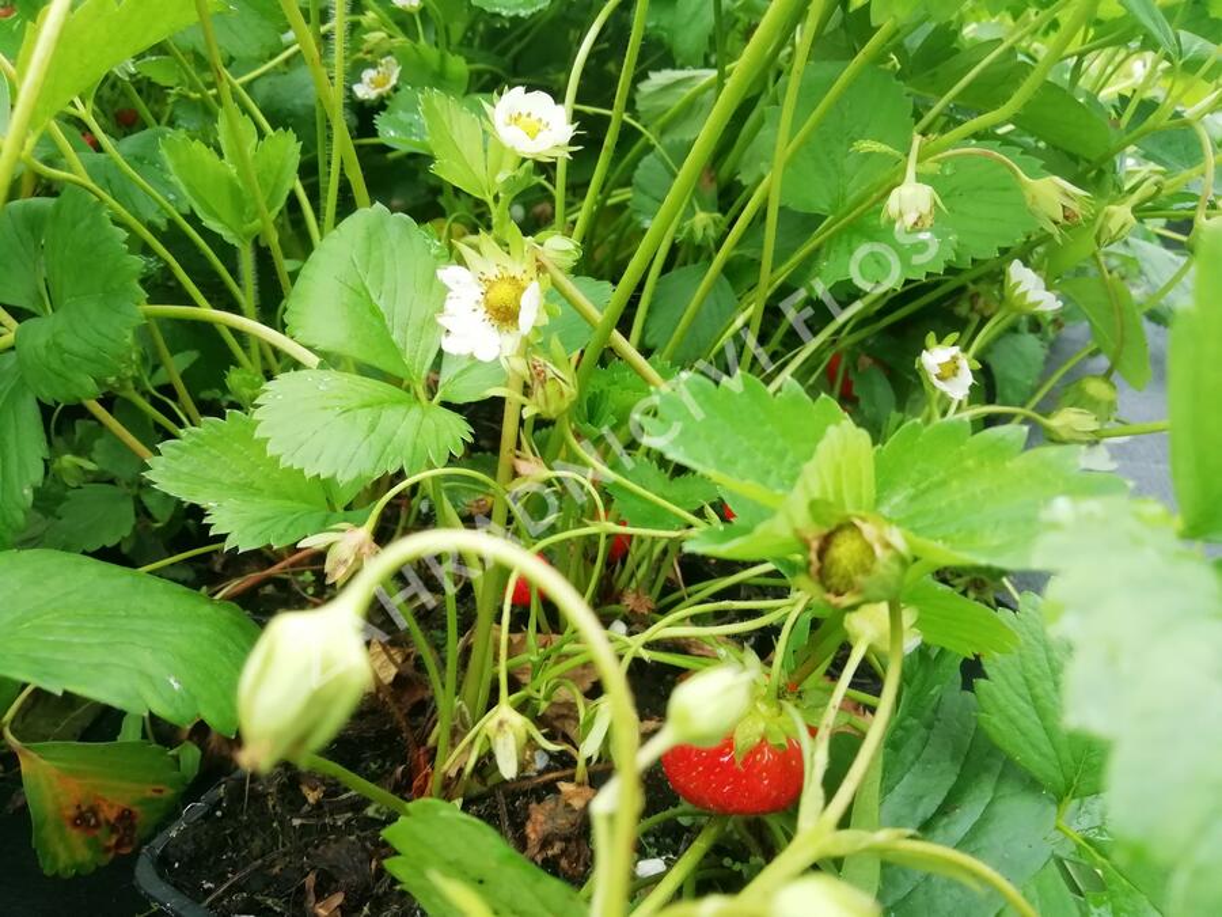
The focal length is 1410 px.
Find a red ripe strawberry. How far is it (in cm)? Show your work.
Position in the image: (737, 779)
Opposite edges: (667, 775), (801, 779)
Span in pixels = √((801 - 667)² + (779 - 775)²) = 134 px
Real span ≈ 2.6 cm
Depth = focal length · real span / span in pixels = 1410 · 2.6 / 134 = 27.4 cm
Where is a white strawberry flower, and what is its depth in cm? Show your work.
Position in the image: (489, 303)
Opposite edges: (475, 357), (501, 252)
Span in pixels = √((501 - 475)² + (357 - 252)²) = 108 px
Real span ≈ 2.2 cm
Depth = focal length · real span / span in pixels = 1410 · 2.2 / 108 = 28.7 cm
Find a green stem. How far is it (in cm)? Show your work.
Position in the image: (493, 576)
Opposite edges: (471, 715), (517, 372)
Span in pixels = √((517 - 471)² + (715 - 372)²) = 346 px
Real span ≈ 7.6 cm
Depth = focal length · real span / span in pixels = 1410 · 7.6 / 346 = 31.0 cm
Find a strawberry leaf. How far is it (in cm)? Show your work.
Position in the image: (95, 799)
Opposite edges: (30, 818), (182, 772)
Span in pixels = √((182 - 30)² + (818 - 772)²) = 159 px
Real span ≈ 3.6 cm
Depth = focal length · real span / span in pixels = 1410 · 3.6 / 159 = 31.9 cm
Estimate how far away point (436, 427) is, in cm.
28.7
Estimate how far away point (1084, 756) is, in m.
0.270
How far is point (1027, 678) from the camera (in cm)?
28.0
